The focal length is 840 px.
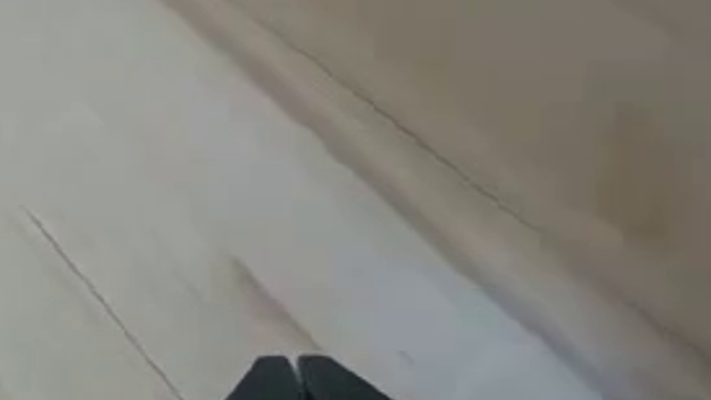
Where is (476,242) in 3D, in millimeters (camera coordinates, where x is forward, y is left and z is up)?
(134, -18, -7)

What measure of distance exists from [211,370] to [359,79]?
0.057 metres

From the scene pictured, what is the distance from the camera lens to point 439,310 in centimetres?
12.9

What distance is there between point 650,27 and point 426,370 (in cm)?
6.8

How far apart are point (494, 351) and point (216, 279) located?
4.5 cm

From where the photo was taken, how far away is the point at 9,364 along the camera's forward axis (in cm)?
13.6

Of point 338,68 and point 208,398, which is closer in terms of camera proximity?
point 208,398

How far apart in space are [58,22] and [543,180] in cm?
10.3

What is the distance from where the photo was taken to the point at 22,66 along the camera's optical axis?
0.550 ft

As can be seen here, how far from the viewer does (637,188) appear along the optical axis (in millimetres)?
134

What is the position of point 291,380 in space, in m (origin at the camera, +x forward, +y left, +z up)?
(0.094, 0.007, -0.020)

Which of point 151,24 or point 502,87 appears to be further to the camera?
point 151,24

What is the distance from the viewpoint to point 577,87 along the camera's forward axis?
5.67 inches

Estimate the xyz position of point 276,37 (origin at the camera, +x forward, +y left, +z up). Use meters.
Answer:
(0.160, 0.015, 0.030)

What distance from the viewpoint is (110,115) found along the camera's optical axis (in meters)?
0.158

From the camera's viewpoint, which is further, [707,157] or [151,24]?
[151,24]

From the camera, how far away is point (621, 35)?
147 millimetres

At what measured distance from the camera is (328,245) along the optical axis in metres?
0.137

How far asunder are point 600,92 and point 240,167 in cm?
6.0

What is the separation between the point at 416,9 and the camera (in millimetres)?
157

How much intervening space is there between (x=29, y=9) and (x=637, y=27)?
0.119 m
